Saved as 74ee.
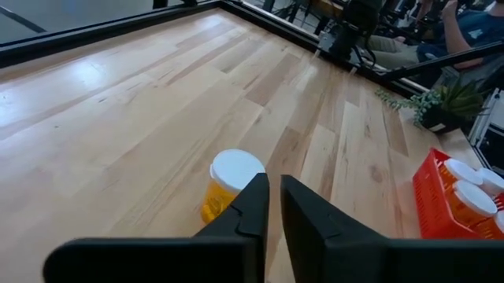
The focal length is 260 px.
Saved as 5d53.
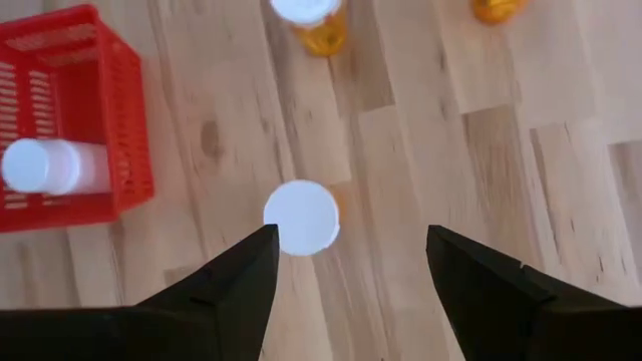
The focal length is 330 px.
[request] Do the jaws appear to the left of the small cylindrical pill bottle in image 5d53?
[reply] No.
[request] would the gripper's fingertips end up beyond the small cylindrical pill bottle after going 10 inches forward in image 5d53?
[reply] Yes.
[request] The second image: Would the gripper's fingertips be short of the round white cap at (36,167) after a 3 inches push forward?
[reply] Yes.
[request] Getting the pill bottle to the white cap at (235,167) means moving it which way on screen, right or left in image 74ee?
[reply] Left.
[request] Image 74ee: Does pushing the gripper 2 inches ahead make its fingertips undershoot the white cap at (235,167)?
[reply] Yes.
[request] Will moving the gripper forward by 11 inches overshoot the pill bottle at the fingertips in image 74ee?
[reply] Yes.
